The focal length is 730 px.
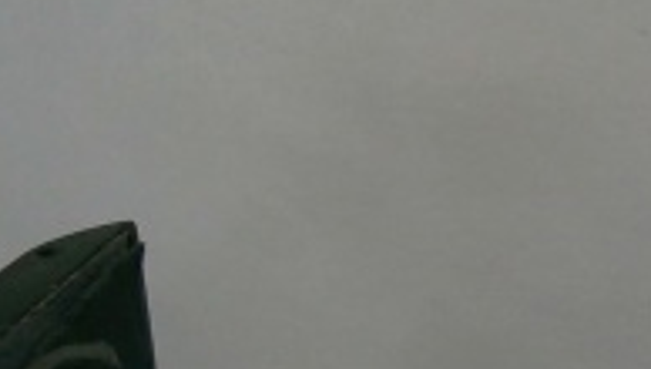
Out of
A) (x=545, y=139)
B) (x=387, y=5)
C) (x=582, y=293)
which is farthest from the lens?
(x=387, y=5)

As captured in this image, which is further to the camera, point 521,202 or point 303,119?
point 303,119

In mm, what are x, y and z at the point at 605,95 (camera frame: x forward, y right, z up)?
(195, 78, 25)

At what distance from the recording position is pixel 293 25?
21.9cm

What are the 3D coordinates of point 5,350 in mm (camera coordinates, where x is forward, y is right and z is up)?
(67, -27, -14)

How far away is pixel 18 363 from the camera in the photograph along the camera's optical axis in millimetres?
68

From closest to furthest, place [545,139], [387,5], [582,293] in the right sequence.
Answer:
[582,293] < [545,139] < [387,5]

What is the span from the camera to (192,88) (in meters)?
0.209

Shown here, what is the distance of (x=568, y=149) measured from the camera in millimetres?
186

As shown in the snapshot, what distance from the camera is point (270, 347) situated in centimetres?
16.4

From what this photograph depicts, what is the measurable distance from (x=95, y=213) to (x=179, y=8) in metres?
0.072

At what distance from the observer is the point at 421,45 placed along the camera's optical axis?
0.691 ft

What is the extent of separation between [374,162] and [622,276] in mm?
68

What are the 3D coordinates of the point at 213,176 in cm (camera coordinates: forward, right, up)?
(19.2, -2.7, 0.2)

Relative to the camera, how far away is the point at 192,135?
200 millimetres

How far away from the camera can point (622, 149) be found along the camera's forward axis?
184 mm

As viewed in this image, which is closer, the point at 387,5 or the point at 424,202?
the point at 424,202

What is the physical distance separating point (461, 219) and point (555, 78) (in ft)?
0.178

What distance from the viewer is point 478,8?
21.7 centimetres

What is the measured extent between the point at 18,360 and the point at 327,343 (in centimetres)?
10.1

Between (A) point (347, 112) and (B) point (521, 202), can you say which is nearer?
(B) point (521, 202)

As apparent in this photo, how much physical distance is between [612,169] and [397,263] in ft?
0.203
